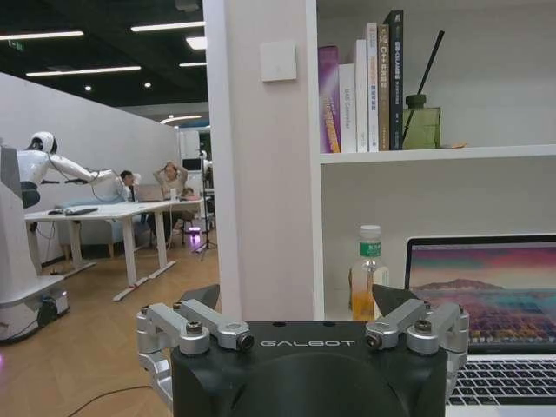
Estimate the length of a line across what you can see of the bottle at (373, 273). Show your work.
Real size ≈ 7.0 cm
Opposite edges: (351, 273), (387, 273)
Size in pixels = 387 - 351 = 36 px
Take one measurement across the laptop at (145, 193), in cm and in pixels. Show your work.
Real size ≈ 34.3 cm
Opposite edges: (135, 194), (162, 192)
Size in pixels = √((162 - 135)² + (194 - 192)²) = 27 px
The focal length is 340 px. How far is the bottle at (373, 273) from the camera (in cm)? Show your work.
Distance = focal length × real size / size in pixels = 340 × 7.0 / 36 = 66.1 cm
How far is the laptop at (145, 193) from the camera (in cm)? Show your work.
Distance = focal length × real size / size in pixels = 340 × 34.3 / 27 = 431.9 cm
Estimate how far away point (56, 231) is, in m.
3.88
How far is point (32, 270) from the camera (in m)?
2.35
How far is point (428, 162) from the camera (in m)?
0.84
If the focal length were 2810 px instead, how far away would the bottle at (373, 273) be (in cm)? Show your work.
Distance = focal length × real size / size in pixels = 2810 × 7.0 / 36 = 546.4 cm
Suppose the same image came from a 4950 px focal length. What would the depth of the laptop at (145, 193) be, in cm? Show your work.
Distance = focal length × real size / size in pixels = 4950 × 34.3 / 27 = 6288.3 cm
